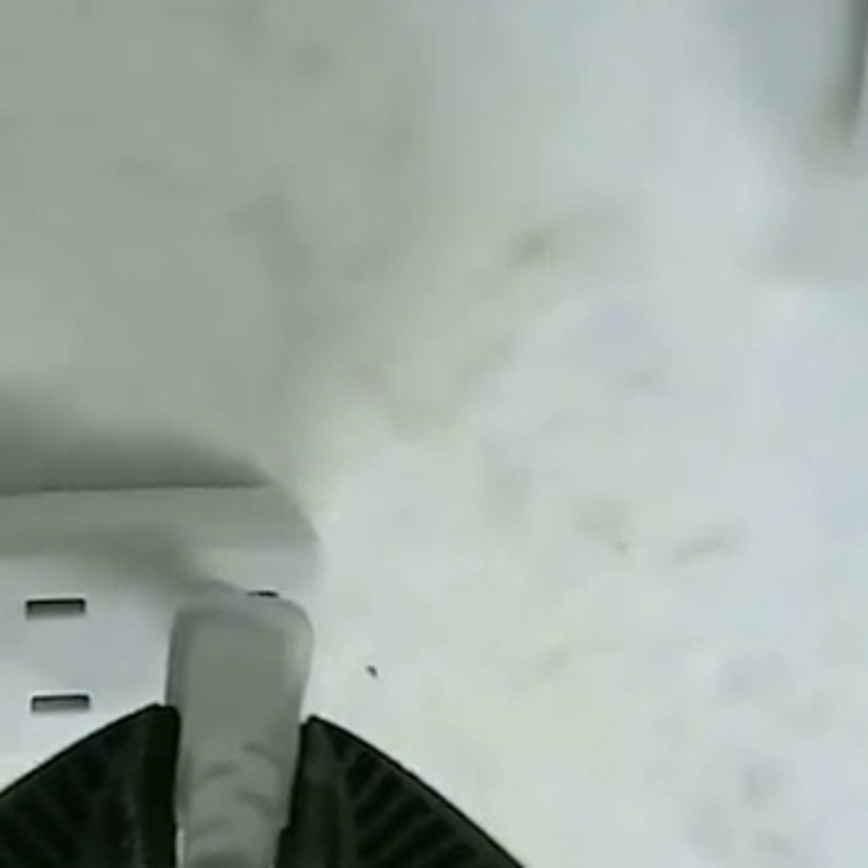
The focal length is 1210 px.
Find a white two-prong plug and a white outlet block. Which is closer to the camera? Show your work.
White two-prong plug: pixel (241, 672), depth ≈ 12.1 cm
White outlet block: pixel (90, 645), depth ≈ 14.3 cm
Comparison: 12.1 < 14.3
Answer: white two-prong plug
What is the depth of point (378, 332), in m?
0.151
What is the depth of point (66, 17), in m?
0.137
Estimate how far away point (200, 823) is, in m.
0.116
